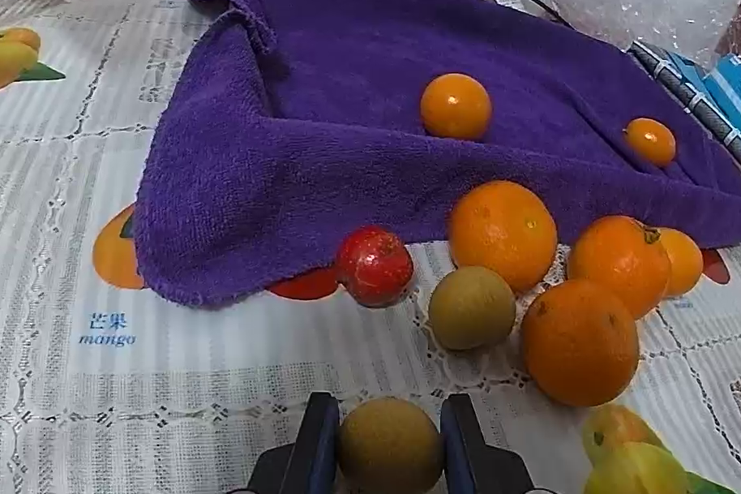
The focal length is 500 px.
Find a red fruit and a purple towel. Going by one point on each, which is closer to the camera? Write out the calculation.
Red fruit: pixel (374, 267), depth ≈ 14.8 cm
Purple towel: pixel (397, 109), depth ≈ 23.4 cm
Compare the depths: 14.8 < 23.4
Answer: red fruit
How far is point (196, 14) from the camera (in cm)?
26.3
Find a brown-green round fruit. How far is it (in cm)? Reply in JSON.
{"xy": [389, 447], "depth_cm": 10.7}
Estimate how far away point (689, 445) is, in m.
0.16
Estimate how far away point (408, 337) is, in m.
0.16
